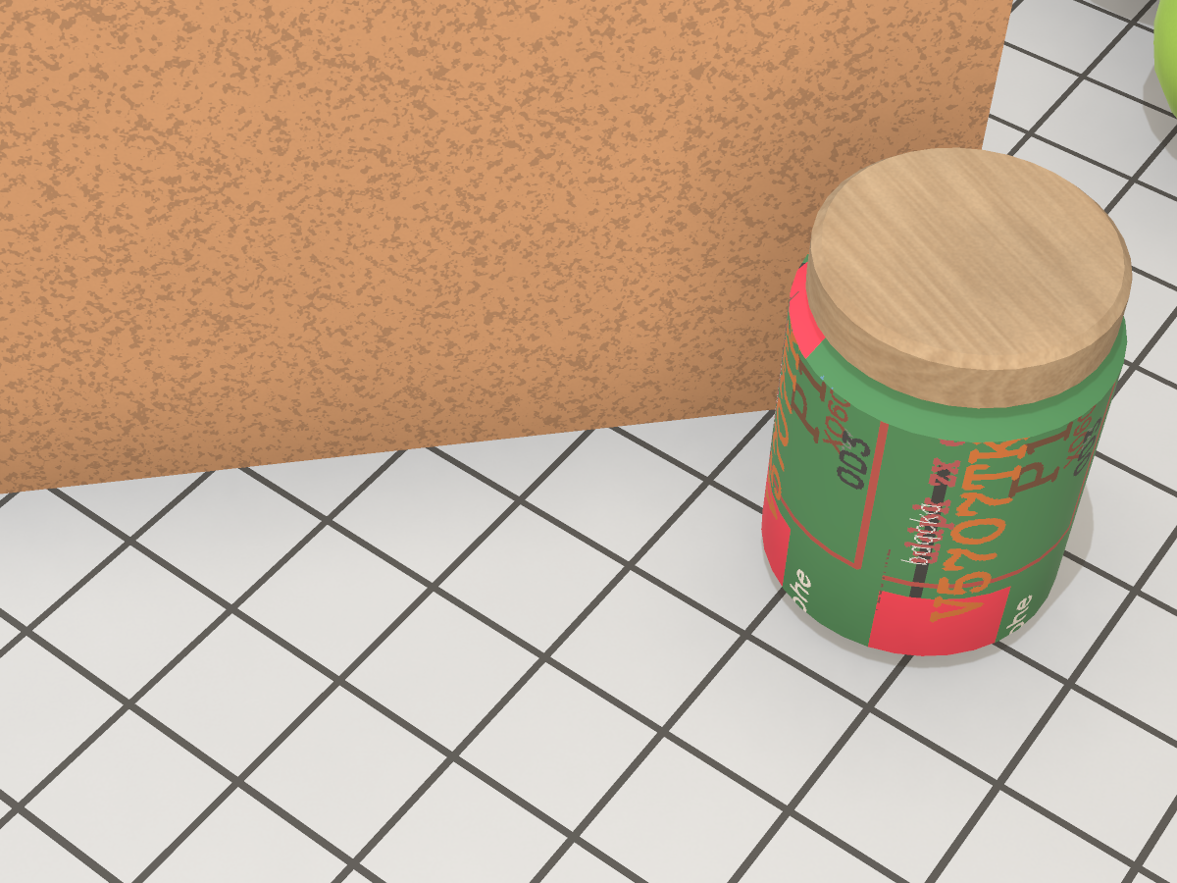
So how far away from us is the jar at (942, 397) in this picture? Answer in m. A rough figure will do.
approximately 0.39 metres
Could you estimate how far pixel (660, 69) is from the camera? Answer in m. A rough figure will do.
approximately 0.42 metres
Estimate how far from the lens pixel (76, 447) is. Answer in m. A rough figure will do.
approximately 0.48 metres
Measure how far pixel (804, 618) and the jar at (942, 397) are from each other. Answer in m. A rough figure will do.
approximately 0.09 metres
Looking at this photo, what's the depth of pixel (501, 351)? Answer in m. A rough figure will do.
approximately 0.47 metres
